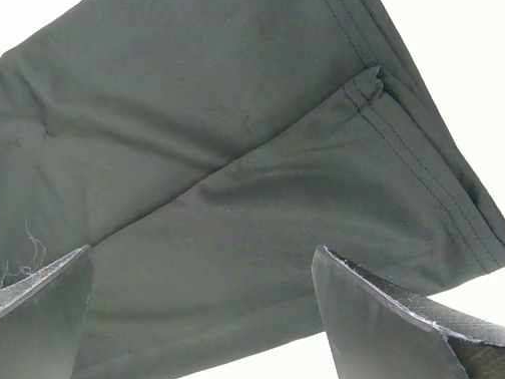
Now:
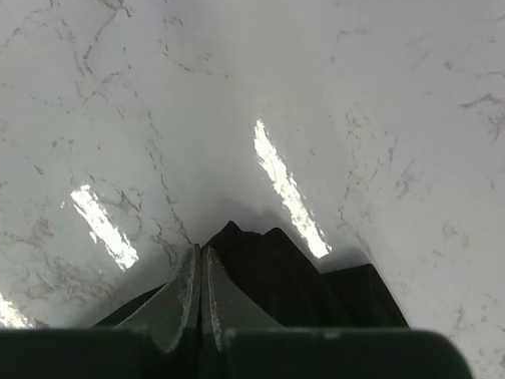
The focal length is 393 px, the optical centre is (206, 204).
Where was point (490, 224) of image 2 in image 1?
out of view
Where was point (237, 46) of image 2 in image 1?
out of view
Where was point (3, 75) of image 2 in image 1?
out of view
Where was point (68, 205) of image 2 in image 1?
out of view
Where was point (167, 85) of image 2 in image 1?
out of view
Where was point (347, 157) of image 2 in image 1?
out of view
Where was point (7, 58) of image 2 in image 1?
out of view
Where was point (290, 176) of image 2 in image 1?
out of view
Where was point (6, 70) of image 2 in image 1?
out of view
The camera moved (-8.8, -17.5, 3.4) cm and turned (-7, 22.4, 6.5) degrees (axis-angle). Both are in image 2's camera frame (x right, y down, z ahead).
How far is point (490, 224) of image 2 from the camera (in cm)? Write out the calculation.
In image 1: out of view, so can't triangulate
Estimated depth: about 16.2 cm
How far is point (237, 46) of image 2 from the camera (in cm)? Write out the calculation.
In image 1: out of view, so can't triangulate
Estimated depth: about 13.9 cm
